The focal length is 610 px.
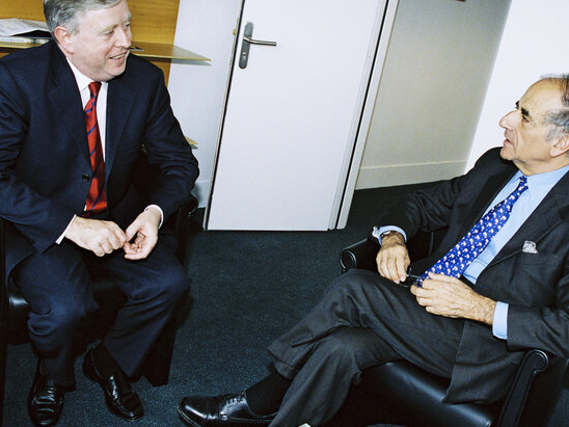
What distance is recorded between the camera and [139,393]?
212 centimetres

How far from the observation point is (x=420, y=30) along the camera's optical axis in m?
4.36

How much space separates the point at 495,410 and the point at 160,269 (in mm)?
1084

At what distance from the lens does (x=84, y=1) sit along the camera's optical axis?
1.80m

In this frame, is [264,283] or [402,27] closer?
[264,283]

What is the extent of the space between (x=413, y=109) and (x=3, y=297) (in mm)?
3594

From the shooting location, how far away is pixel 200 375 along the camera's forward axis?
226 centimetres

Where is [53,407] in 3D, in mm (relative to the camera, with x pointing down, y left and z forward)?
(598, 712, 1921)

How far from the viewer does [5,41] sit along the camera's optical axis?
7.87 feet

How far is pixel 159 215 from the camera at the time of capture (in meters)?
2.02

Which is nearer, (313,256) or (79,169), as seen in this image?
(79,169)

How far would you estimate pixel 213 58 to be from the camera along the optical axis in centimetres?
339

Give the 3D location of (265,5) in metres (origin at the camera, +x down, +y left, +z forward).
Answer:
(-1.05, 0.10, 3.08)

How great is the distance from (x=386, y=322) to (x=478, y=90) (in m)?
3.93

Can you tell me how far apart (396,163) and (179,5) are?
2.31 metres

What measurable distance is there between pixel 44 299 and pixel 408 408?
3.54ft

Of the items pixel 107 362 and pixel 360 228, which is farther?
pixel 360 228

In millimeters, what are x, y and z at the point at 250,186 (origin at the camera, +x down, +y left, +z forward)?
(-152, 189, 3447)

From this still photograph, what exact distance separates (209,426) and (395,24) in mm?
3108

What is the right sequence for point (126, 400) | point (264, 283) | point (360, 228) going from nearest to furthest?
point (126, 400)
point (264, 283)
point (360, 228)

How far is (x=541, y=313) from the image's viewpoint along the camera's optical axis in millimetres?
1675

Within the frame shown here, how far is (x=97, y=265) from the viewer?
6.53 feet

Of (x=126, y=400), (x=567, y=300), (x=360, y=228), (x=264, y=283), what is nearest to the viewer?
(x=567, y=300)
